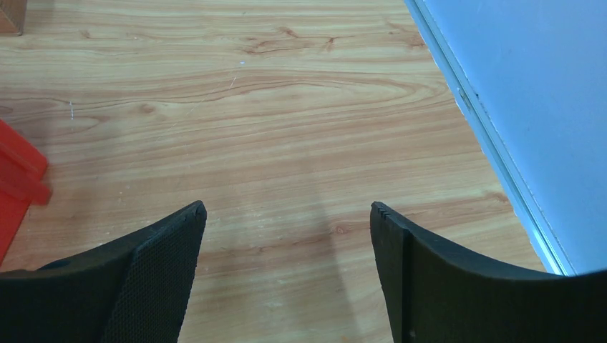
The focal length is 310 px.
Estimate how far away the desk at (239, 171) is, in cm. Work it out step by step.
Actual size ≈ 32.1 cm
Edge pixels: (51, 171), (493, 171)
Size in the image = 493 − 51 = 442 px
Distance from the camera = focal length × actual size / size in the image = 310 × 32.1 / 442 = 22.5 cm
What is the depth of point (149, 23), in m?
0.250
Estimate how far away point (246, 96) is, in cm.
23.8
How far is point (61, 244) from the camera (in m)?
0.171
